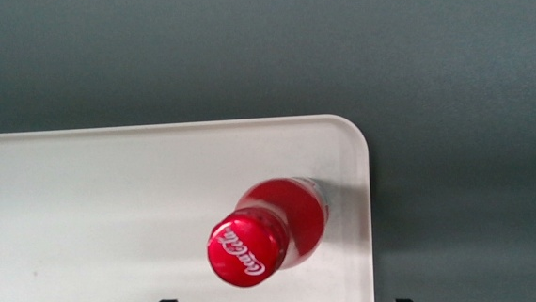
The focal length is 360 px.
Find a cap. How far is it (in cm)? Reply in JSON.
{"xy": [247, 245], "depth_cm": 15.0}
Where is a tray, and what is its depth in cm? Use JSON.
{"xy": [109, 210], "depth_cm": 32.1}
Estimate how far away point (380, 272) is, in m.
0.31
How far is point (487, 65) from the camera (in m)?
0.30
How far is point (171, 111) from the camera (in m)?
0.32
